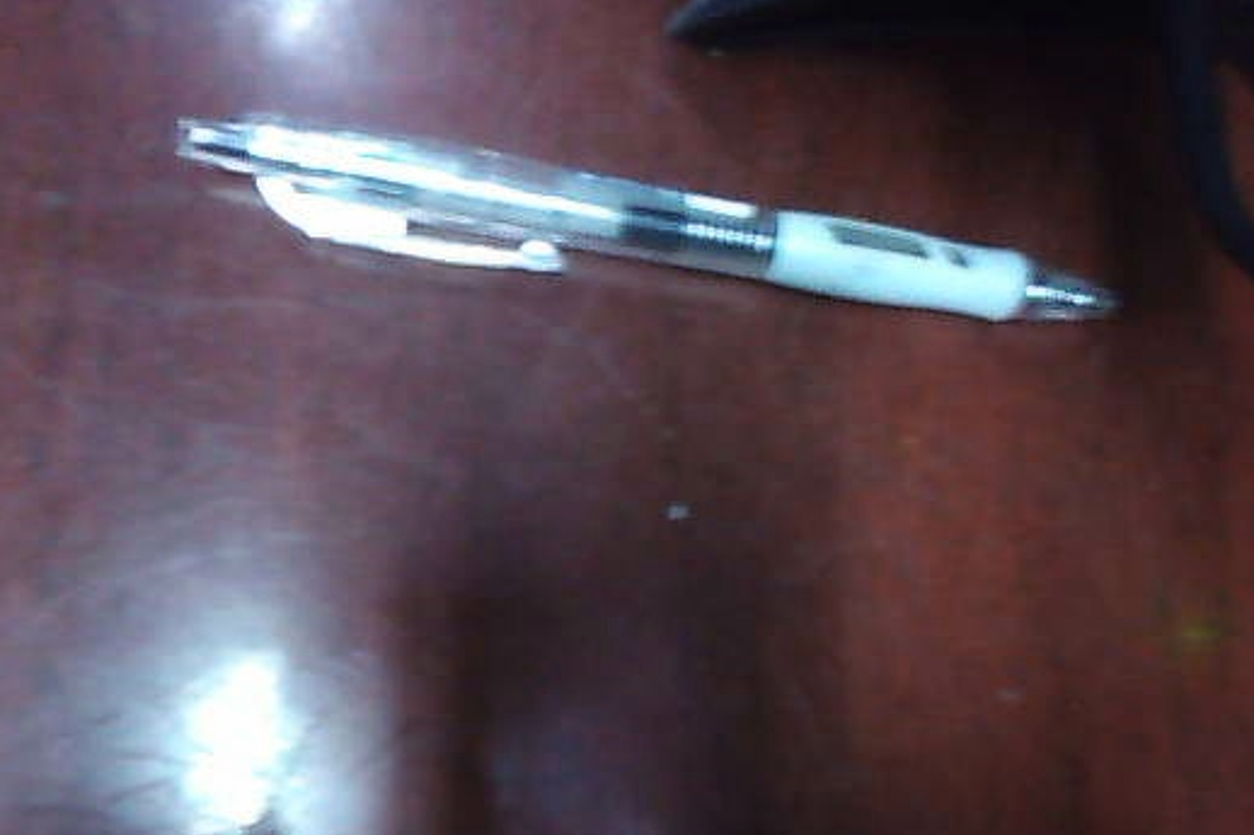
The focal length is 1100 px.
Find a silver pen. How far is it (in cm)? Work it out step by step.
Position in the image: (403, 197)
Edge pixels: (193, 161), (1108, 313)
Apparent size = √((1108 − 193)² + (313 − 161)²) = 928 px
True size ≈ 14.5 cm
Distance = focal length × true size ÷ apparent size = 1100 × 14.5 ÷ 928 = 17.2 cm
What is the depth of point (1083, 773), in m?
0.176
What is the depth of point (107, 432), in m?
0.157
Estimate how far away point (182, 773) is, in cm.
15.5
